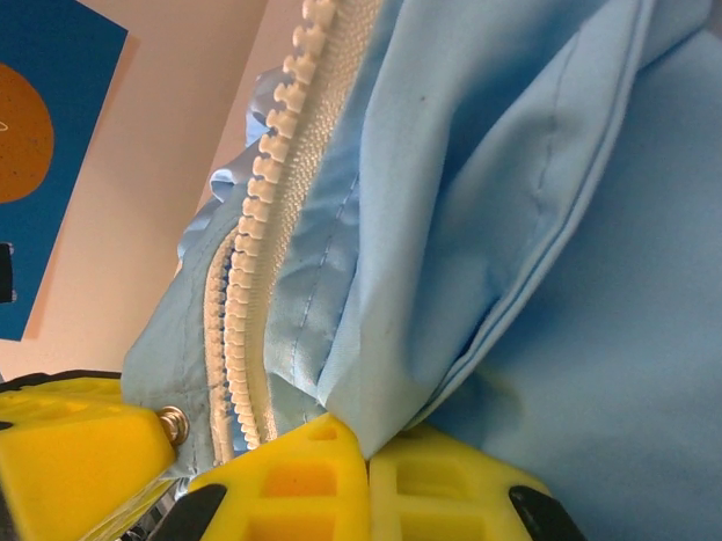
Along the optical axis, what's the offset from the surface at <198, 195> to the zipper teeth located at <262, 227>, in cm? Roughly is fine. -55 centimetres
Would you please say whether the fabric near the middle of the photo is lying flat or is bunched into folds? It is bunched into folds.
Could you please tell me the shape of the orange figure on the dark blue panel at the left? Round, like a circle
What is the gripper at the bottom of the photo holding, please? The yellow gripper is pinching a fold of light blue fabric.
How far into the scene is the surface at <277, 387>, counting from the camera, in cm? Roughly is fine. 11 centimetres
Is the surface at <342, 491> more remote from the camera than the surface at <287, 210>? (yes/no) no
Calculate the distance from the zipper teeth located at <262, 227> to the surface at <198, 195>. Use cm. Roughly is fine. 60 centimetres
